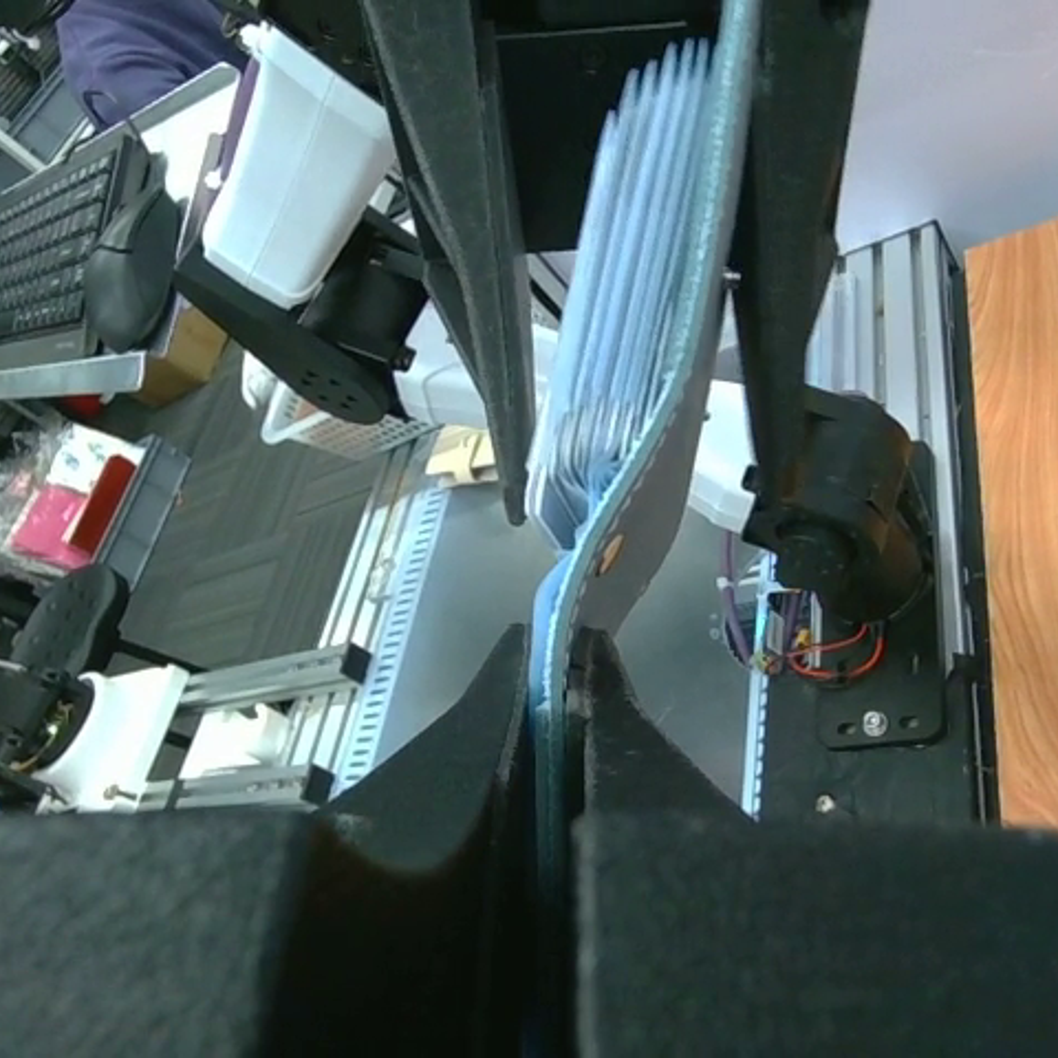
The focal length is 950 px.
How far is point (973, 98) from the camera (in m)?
0.625
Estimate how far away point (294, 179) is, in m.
0.381
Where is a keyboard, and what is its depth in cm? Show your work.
Position in the image: (23, 298)
Edge pixels: (16, 366), (80, 148)
Size in the image = √((80 - 16)² + (366 - 148)²) = 227 px
Actual size ≈ 15.7 cm
Depth = focal length · actual size / size in the image = 950 · 15.7 / 227 = 65.7 cm
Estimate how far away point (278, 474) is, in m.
3.112
